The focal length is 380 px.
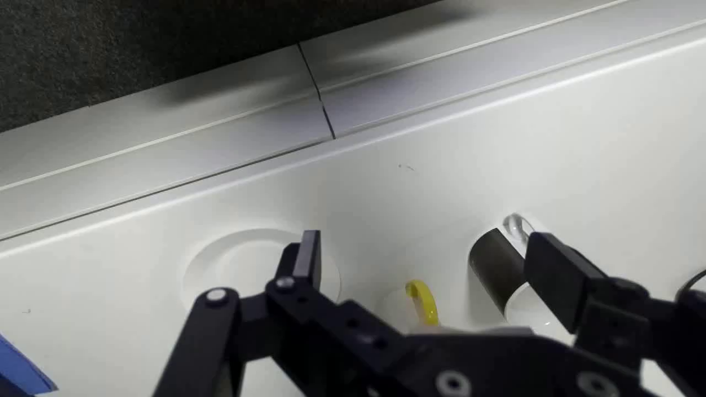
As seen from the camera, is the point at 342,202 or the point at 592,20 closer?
the point at 342,202

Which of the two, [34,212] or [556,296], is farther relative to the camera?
[34,212]

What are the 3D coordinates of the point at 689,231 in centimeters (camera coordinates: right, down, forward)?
(51.9, 5.0, 57.3)

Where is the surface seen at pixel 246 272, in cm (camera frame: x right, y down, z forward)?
(-12.4, 9.1, 46.3)

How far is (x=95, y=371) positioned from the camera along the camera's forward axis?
50.5 centimetres

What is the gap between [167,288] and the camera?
1.497ft

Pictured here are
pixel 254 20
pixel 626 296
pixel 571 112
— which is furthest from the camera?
pixel 254 20

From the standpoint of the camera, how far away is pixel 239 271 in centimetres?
46.1

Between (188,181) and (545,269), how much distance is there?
1.241 ft

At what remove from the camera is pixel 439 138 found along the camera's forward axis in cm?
41.8

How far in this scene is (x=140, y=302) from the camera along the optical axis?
1.513ft

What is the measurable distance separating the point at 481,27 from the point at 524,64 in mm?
146

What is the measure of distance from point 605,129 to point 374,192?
0.946ft

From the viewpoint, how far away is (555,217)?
50.9 cm

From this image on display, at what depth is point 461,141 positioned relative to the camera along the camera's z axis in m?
0.425

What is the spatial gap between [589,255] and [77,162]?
2.417 feet

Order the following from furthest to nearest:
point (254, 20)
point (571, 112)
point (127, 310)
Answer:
point (254, 20) > point (127, 310) > point (571, 112)

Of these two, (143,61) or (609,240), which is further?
(143,61)

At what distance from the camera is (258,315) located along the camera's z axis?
0.359 ft

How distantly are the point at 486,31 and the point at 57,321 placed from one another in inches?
26.66

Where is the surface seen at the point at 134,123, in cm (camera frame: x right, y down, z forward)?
(-32.5, -11.4, 57.6)

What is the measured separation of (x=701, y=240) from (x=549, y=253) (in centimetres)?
65.1

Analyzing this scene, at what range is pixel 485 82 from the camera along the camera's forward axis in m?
0.436
